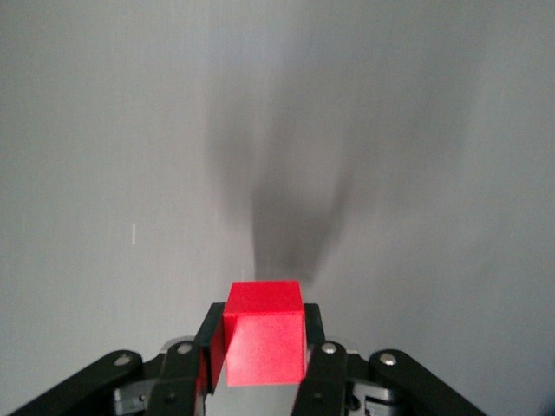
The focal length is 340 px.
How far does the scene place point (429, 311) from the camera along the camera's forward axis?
20.9 centimetres

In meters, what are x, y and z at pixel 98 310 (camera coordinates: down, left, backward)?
(0.062, 0.112, -0.205)

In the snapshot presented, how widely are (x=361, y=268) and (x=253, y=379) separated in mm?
93

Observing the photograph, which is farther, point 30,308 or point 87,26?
point 30,308

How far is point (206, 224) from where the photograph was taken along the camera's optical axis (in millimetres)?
193

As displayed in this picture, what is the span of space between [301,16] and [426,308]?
0.183 metres

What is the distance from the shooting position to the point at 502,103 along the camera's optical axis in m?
0.180

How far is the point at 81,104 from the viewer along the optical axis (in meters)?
0.176

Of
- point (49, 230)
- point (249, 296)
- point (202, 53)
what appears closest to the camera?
point (249, 296)

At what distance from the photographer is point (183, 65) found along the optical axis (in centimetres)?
17.3

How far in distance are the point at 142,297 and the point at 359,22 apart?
7.74 inches

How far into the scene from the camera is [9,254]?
7.70 inches

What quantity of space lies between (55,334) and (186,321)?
0.083 m

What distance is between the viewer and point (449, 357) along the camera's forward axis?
8.53 inches

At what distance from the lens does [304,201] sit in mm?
191

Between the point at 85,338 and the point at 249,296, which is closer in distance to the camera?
the point at 249,296

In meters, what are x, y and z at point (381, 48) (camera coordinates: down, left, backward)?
(-0.084, -0.052, -0.172)

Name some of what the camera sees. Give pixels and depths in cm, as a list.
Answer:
- red cube (263, 343): 13.8 cm
